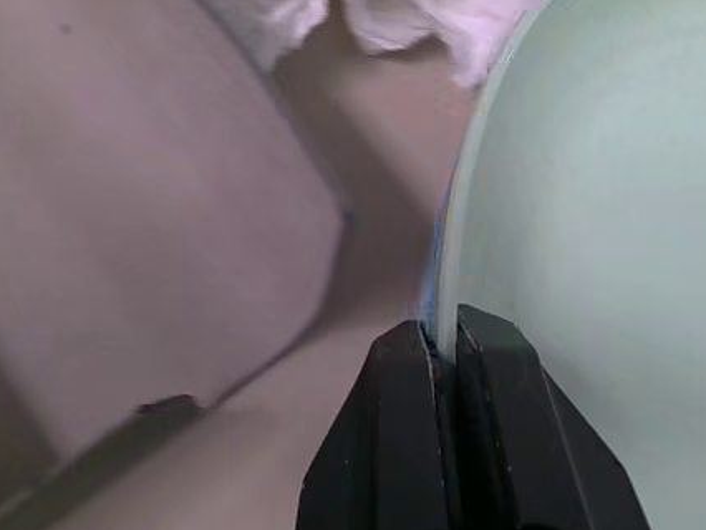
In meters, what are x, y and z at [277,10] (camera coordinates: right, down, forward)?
(-0.020, -0.068, 0.180)

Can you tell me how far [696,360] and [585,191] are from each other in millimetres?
38

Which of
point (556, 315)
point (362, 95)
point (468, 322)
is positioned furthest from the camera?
point (362, 95)

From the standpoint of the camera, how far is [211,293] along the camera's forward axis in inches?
5.74

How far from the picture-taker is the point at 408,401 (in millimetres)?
67

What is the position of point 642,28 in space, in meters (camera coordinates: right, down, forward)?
(0.058, -0.047, 0.131)

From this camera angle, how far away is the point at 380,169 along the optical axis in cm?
16.0

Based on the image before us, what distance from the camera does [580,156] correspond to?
12.4cm

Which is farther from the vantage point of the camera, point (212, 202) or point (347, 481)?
point (212, 202)

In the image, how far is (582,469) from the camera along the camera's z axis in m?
0.063

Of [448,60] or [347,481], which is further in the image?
[448,60]

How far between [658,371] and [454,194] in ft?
0.189

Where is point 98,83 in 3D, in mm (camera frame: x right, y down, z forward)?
(-63, -44, 164)

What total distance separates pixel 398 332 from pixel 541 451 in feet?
0.077

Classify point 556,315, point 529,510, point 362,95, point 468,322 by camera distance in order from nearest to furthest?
1. point 529,510
2. point 468,322
3. point 556,315
4. point 362,95

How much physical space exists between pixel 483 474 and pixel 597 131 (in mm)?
85

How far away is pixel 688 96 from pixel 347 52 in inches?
3.41

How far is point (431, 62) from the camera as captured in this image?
0.598 ft

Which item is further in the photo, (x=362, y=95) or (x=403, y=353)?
(x=362, y=95)

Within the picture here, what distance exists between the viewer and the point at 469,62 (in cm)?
18.3

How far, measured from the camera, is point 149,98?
16.3 centimetres

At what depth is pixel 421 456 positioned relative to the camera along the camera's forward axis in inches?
2.46
